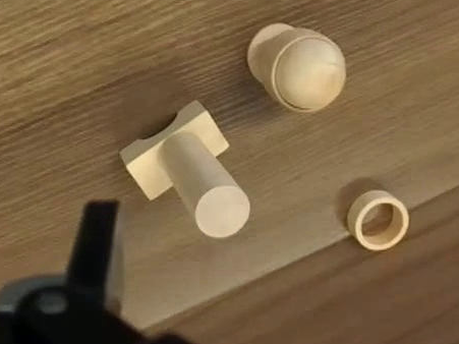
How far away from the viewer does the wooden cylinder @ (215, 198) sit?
approximately 389 mm

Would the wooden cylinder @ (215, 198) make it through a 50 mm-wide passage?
yep

